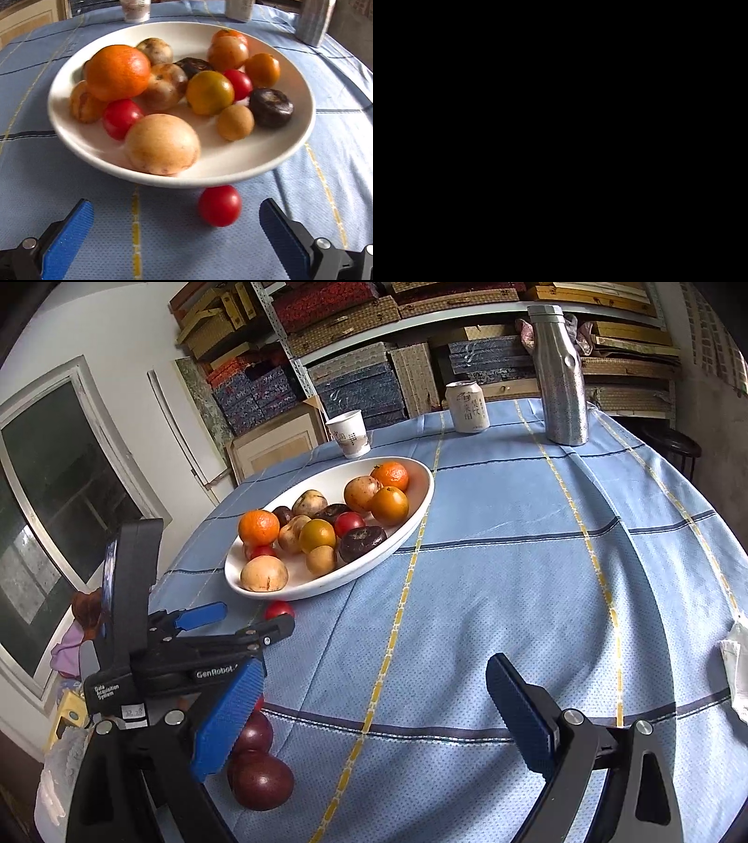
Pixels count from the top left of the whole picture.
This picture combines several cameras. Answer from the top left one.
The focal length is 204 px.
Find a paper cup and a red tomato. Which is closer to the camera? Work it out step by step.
Paper cup: pixel (134, 3), depth ~ 32.3 cm
Red tomato: pixel (219, 206), depth ~ 11.0 cm
Depths: 11.0 < 32.3
Answer: red tomato
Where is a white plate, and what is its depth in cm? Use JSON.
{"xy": [245, 158], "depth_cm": 14.1}
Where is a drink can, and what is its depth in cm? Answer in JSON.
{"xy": [240, 1], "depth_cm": 33.6}
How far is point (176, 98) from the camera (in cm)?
16.0
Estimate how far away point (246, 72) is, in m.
0.189
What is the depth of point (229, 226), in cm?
12.4
